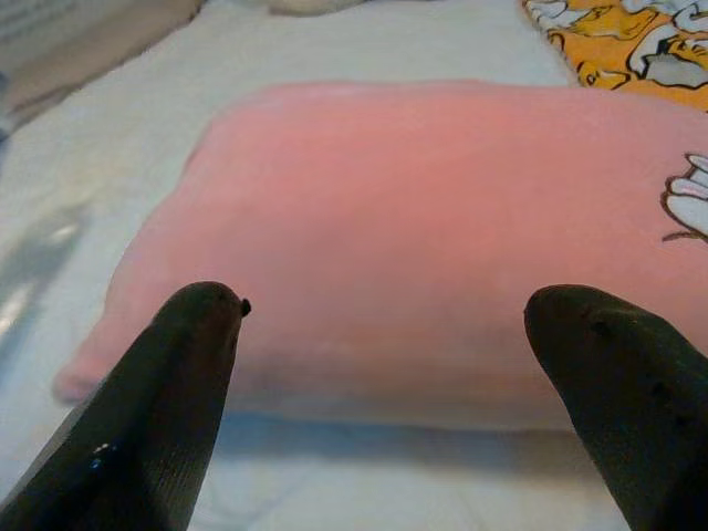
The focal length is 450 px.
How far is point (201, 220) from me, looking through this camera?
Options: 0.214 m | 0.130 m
0.214 m
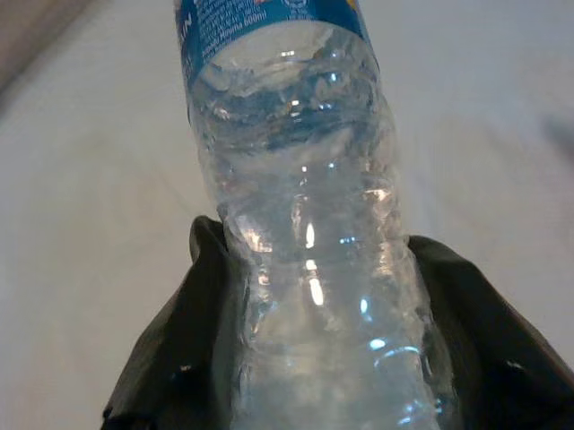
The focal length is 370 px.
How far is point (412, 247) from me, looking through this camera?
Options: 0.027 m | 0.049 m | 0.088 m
0.088 m
